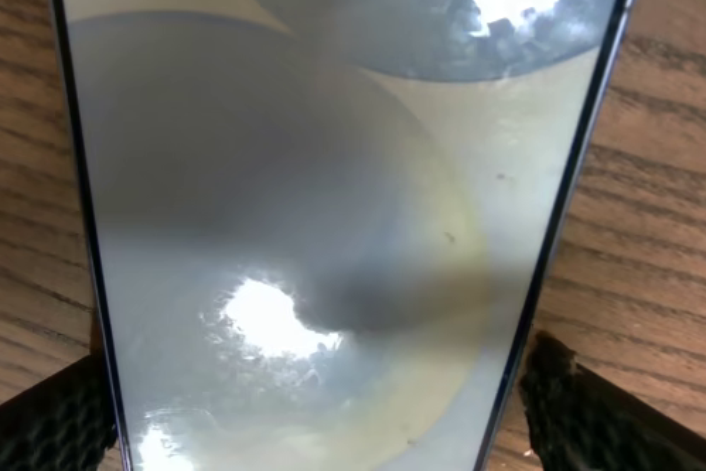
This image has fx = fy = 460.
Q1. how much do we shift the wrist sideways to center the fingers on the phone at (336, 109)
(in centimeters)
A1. Right by 0.5 cm.

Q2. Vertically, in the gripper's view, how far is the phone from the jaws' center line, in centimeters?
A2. Up by 5.6 cm.

